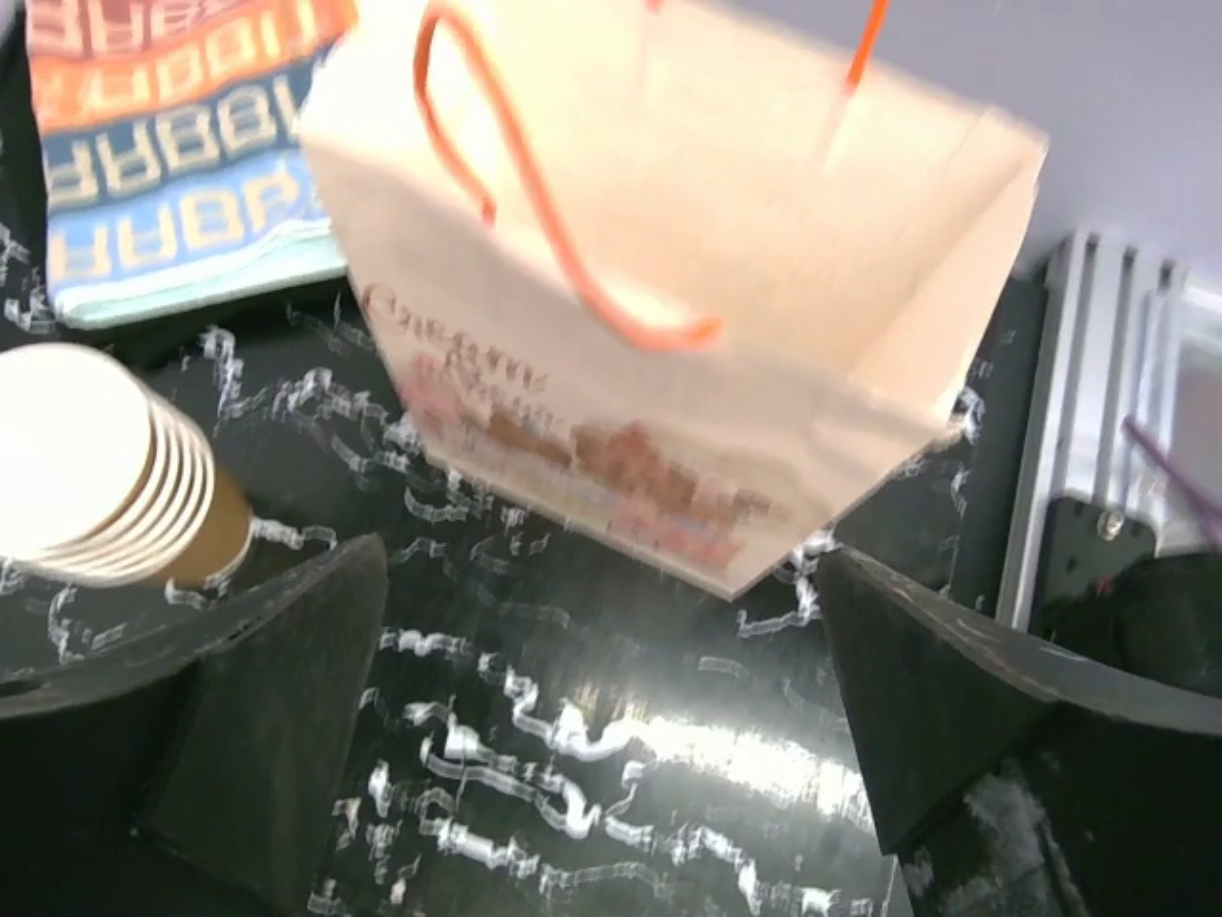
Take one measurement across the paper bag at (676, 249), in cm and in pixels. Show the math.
Physical span ≈ 21.1 cm
Opposite edges: (313, 83), (960, 380)
Apparent span = √((960 − 313)² + (380 − 83)²) = 712 px
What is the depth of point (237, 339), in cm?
48.2
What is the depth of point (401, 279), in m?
0.265
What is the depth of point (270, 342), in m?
0.484
